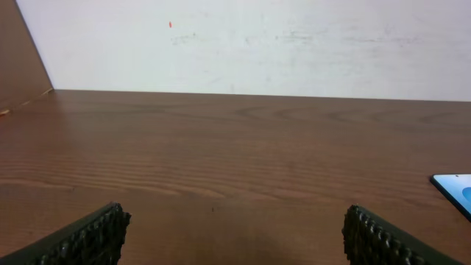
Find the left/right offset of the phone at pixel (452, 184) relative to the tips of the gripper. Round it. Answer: Right 30 cm
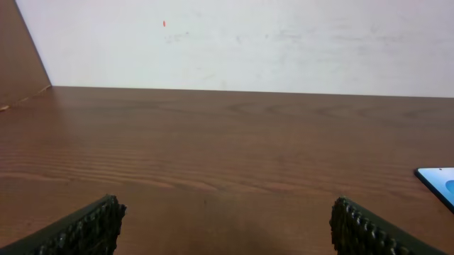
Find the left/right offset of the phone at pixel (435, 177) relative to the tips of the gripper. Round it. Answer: Right 30 cm
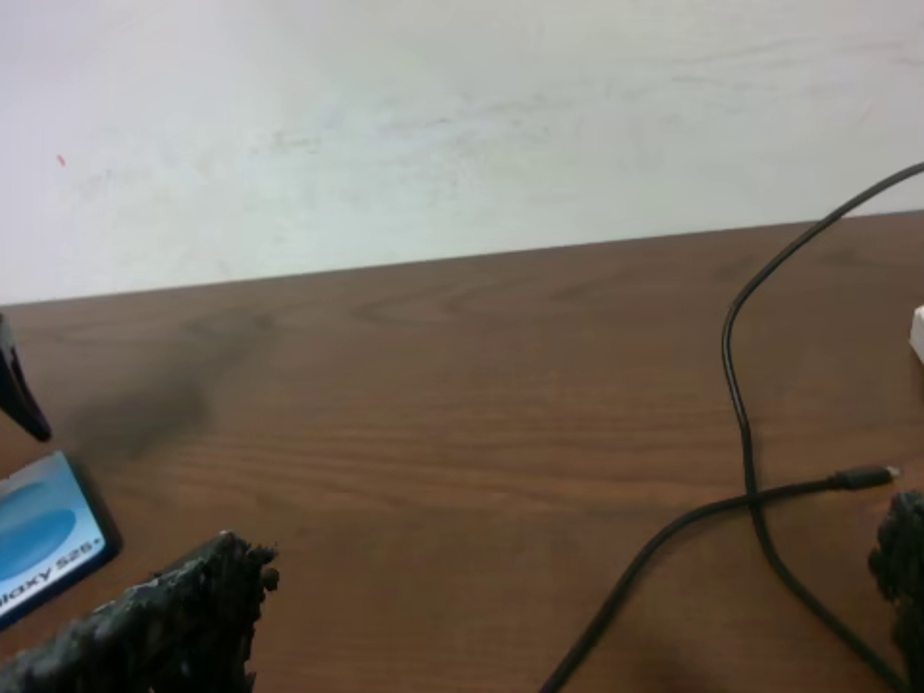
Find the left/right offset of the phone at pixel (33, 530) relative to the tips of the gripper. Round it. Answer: Left 32 cm
